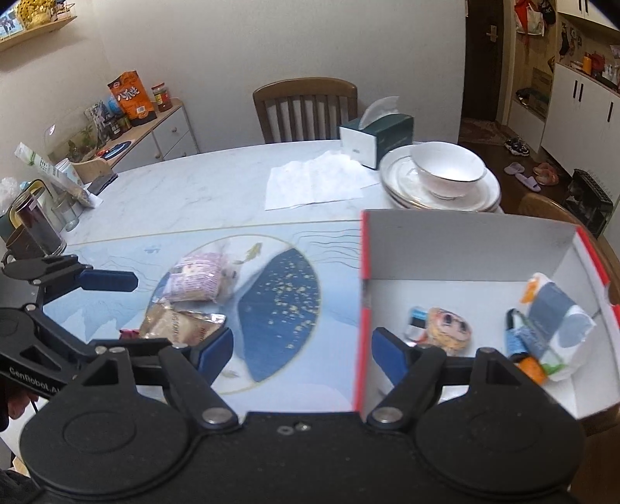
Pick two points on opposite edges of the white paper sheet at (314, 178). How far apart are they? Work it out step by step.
True span ≈ 19.9 cm
Edge pixels: (267, 185), (372, 171)
Span in pixels = √((372 - 267)² + (185 - 171)²) = 106 px
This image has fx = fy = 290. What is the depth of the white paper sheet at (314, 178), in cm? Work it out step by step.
Distance from the camera = focal length × true span / span in pixels = 290 × 19.9 / 106 = 54.4 cm
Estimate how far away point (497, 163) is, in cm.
184.6
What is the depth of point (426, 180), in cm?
37.2
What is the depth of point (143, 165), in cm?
91.6
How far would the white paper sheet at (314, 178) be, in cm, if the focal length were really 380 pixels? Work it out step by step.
Distance from the camera = focal length × true span / span in pixels = 380 × 19.9 / 106 = 71.3 cm
